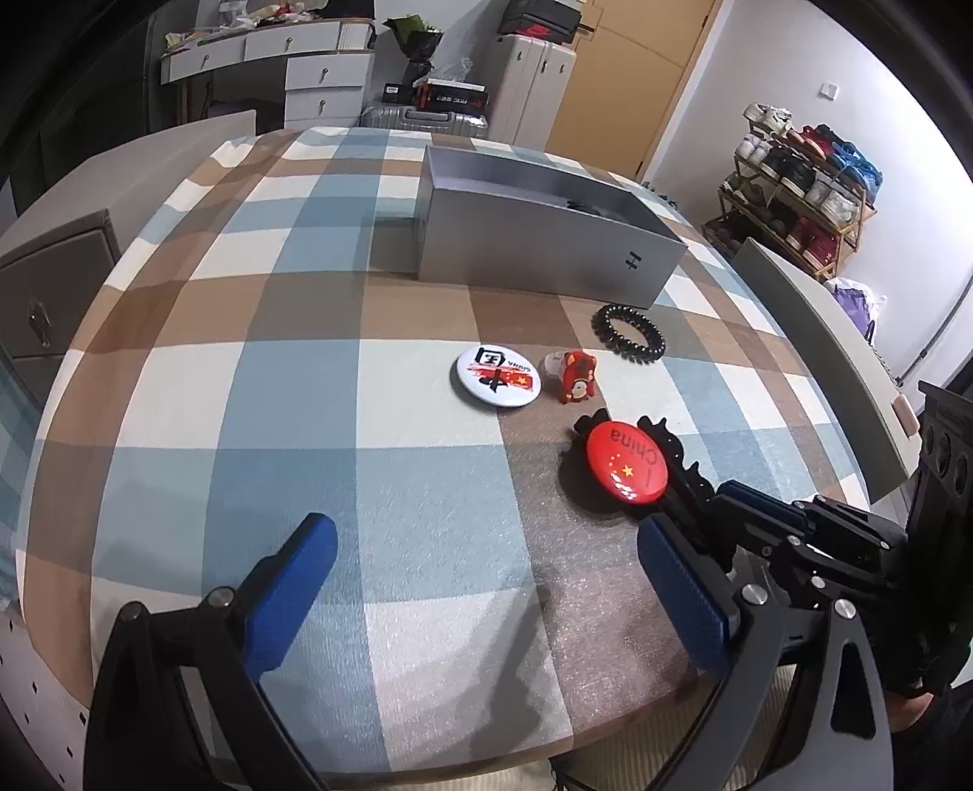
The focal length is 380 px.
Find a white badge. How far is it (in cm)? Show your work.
Position in the image: (497, 378)
Edge pixels: (459, 355), (536, 397)
Size in the image = sqrt((536 - 459)^2 + (397 - 355)^2) = 88 px
True size: about 4.3 cm
Distance from the camera = focal length * true size / size in the image = 380 * 4.3 / 88 = 18.6 cm
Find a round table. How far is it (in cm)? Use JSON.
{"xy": [304, 365], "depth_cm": 16.5}
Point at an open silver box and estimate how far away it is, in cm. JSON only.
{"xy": [548, 262], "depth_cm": 22.3}
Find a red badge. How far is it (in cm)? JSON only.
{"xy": [627, 466], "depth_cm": 15.2}
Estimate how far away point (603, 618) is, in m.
0.129
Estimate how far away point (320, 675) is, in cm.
9.4
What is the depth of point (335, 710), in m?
0.088
